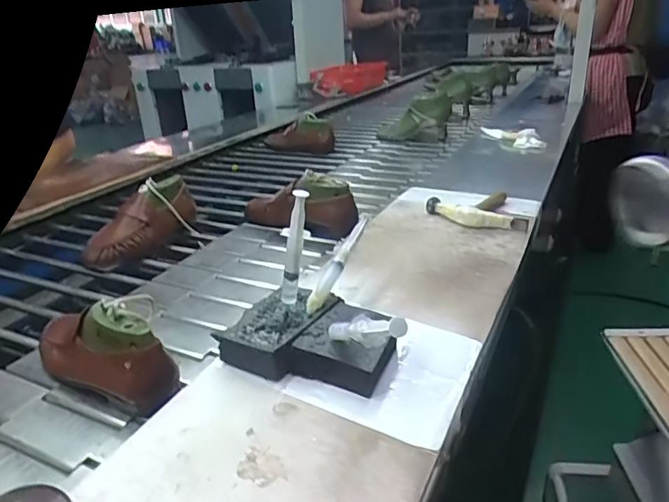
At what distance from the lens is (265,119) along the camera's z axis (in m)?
2.462

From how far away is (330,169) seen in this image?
58.43 inches

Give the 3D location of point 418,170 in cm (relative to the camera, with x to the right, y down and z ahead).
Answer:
(21.8, -20.9, 139.1)

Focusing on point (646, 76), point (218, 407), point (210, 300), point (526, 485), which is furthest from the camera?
point (646, 76)

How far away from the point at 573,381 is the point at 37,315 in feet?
3.848

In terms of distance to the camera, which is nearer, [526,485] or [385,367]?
[385,367]

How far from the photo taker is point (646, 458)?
1.062m

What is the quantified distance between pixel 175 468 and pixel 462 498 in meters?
1.036

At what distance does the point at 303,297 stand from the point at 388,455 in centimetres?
22.9

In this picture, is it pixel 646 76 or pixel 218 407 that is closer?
pixel 218 407

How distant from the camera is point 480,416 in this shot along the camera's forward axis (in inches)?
51.24

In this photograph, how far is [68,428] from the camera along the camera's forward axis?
22.06 inches

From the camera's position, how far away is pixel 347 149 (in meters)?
1.676

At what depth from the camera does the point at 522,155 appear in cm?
137.4

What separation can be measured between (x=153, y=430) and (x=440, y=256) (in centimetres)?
44.9

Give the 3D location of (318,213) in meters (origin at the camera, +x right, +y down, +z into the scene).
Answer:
(-0.031, -0.070, 0.995)

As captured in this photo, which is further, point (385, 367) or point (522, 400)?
point (522, 400)

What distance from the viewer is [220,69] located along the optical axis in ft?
7.990

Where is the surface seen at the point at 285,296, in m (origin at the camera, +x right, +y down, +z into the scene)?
(-0.052, 0.049, 0.568)

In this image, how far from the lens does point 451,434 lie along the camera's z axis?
0.465 meters

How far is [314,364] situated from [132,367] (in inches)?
7.60

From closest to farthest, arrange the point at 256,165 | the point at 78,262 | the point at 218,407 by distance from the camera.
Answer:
the point at 218,407 → the point at 78,262 → the point at 256,165

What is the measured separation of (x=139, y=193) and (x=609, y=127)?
73.39 inches
